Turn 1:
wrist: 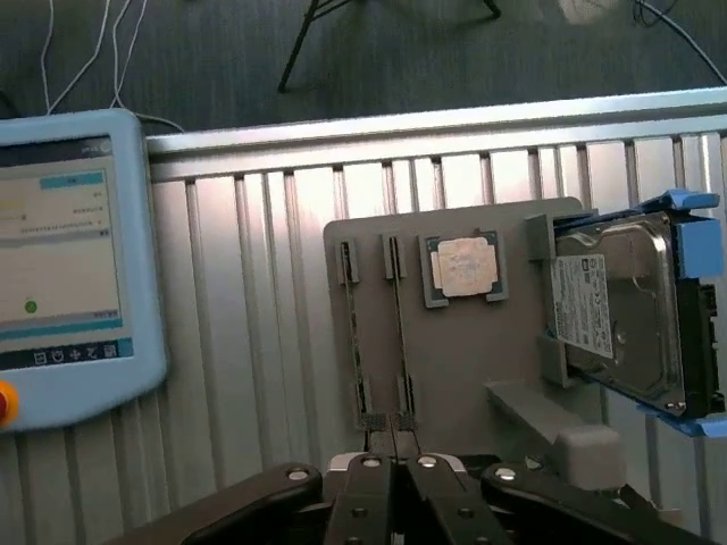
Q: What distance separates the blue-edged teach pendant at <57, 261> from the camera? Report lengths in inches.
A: 12.9
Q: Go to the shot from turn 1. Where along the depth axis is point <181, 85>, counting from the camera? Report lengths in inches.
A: 46.8
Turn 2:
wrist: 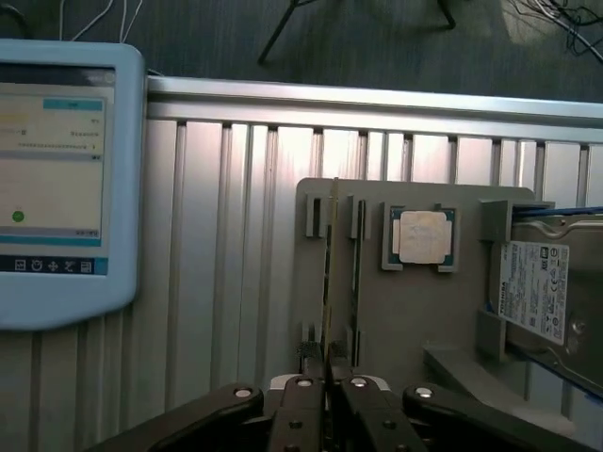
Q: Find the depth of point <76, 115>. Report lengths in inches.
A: 11.4
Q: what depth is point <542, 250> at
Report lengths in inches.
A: 9.8
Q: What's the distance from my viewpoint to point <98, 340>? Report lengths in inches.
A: 12.8
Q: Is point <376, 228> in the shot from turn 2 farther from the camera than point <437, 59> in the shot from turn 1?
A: No
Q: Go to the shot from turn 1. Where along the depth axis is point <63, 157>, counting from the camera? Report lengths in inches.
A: 12.8
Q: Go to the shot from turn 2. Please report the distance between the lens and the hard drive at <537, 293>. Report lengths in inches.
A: 9.9
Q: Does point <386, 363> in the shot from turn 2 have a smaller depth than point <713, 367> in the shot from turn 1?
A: No
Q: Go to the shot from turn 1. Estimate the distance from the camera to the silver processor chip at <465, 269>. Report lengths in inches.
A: 13.4
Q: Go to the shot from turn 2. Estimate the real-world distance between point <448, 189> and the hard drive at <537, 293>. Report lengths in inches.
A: 4.3
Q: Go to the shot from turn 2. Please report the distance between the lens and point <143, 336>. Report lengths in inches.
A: 12.8
